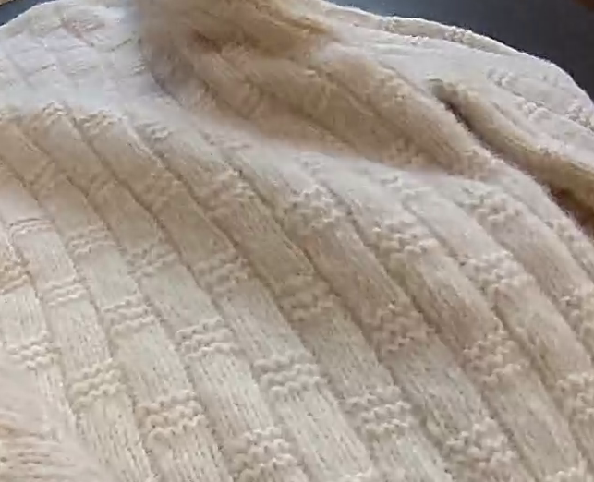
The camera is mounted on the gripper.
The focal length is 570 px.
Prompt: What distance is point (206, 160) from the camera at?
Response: 196 mm.

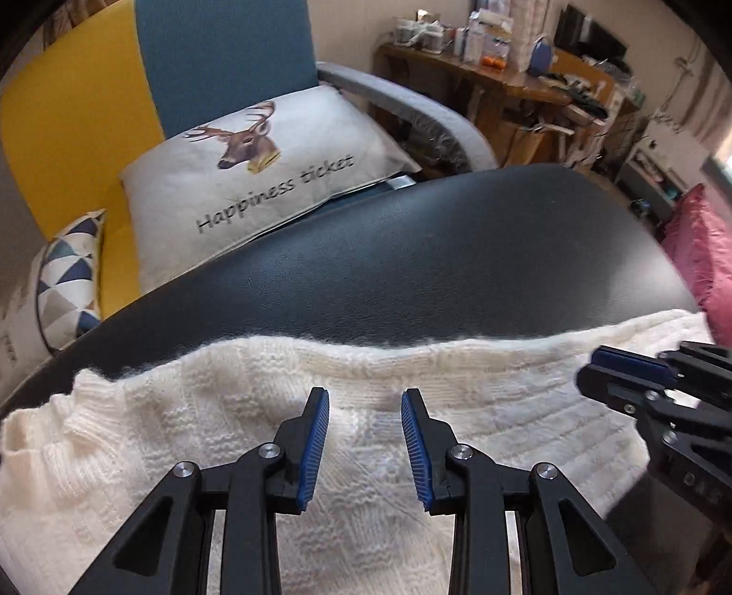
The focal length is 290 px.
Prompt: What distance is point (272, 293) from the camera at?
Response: 172 mm.

